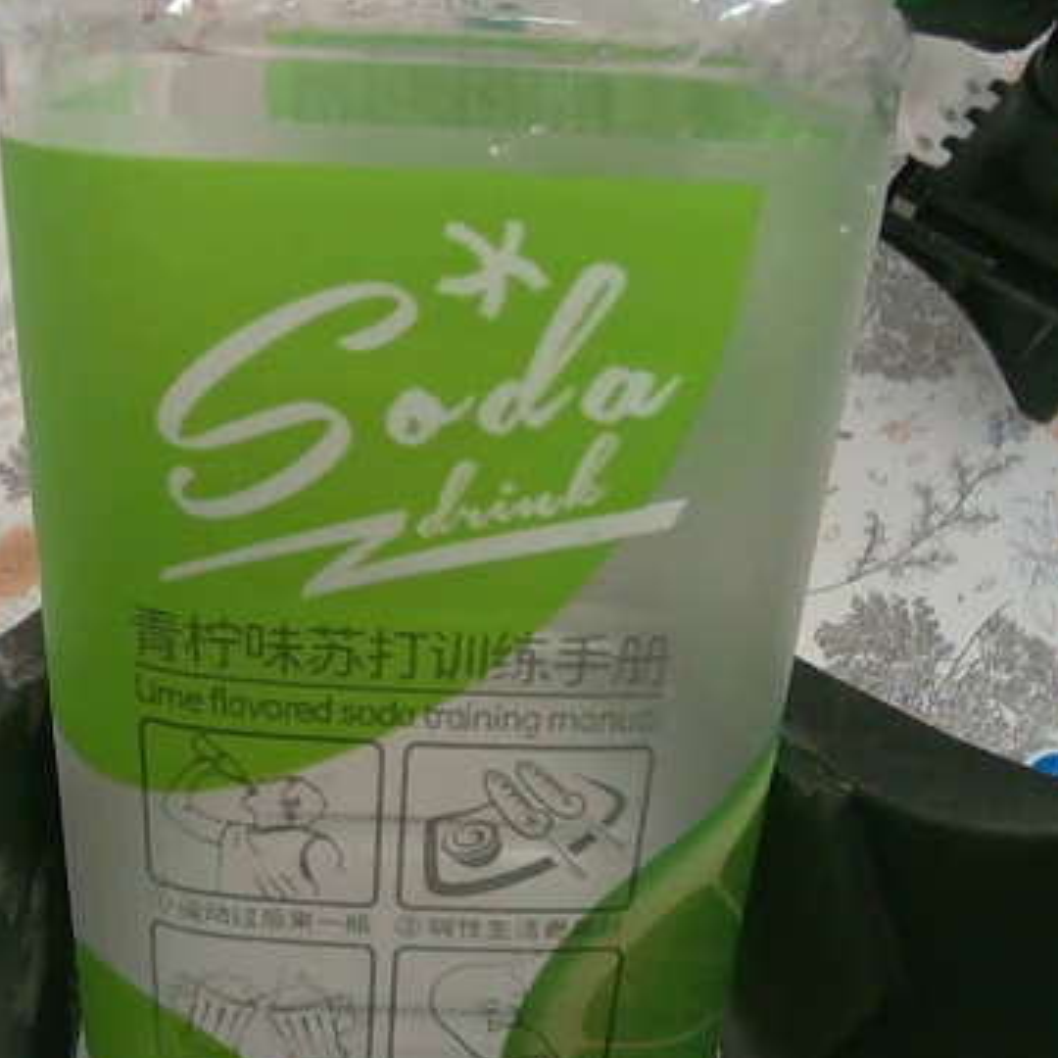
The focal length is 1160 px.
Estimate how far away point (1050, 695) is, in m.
0.41
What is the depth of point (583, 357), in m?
0.06
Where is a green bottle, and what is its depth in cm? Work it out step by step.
Pixel: (409, 480)
Edge pixels: (24, 420), (836, 420)
Size in pixels = 836 - 24 = 812 px
True size ≈ 5.1 cm
Depth = focal length × true size / size in pixels = 1160 × 5.1 / 812 = 7.3 cm
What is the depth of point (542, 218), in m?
0.06
